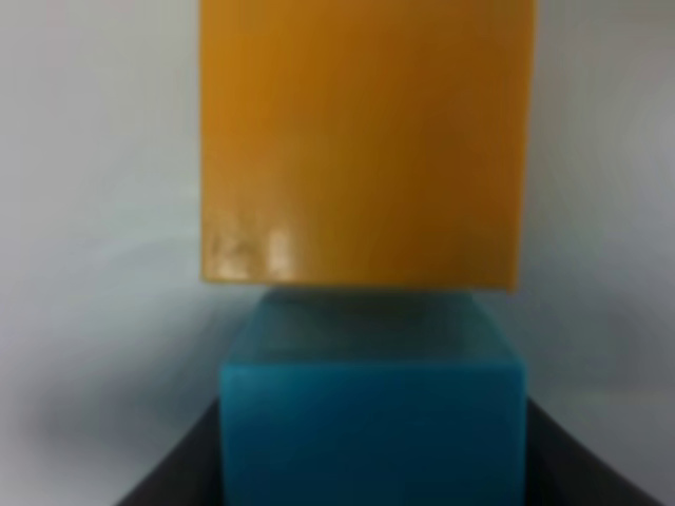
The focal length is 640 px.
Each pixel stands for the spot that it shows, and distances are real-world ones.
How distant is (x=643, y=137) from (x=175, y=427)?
103mm

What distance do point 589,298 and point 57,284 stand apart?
0.11m

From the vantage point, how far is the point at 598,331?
13.3 centimetres

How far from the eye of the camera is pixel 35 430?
0.478 ft

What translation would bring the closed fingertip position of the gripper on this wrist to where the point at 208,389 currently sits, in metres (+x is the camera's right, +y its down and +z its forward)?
(-0.031, 0.000, 0.022)

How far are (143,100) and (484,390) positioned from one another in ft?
0.30

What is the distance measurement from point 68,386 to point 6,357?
15 mm

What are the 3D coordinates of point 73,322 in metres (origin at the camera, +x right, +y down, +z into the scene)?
(-0.059, 0.015, 0.142)

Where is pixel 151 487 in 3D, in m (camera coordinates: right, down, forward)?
(-0.029, 0.036, 0.099)

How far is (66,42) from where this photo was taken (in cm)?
13.4

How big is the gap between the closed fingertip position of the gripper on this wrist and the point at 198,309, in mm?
43

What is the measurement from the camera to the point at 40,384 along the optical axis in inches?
5.68

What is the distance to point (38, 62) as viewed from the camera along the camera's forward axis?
135 millimetres

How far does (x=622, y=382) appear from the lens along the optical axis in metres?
0.13

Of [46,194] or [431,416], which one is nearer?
[431,416]

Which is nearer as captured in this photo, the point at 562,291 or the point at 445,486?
the point at 445,486

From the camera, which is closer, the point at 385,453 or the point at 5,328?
the point at 385,453

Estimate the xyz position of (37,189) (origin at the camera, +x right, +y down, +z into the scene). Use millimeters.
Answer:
(-65, -14, 139)

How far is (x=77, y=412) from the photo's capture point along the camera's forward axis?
5.70 inches

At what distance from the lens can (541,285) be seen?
0.13m

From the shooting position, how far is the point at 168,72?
0.13 metres

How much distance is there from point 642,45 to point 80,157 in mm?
116

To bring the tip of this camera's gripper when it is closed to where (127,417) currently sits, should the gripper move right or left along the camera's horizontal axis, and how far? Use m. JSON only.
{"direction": "left", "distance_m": 0.050}

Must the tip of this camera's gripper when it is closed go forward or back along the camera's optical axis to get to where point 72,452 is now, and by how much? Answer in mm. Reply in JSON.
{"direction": "forward", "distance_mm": 26}
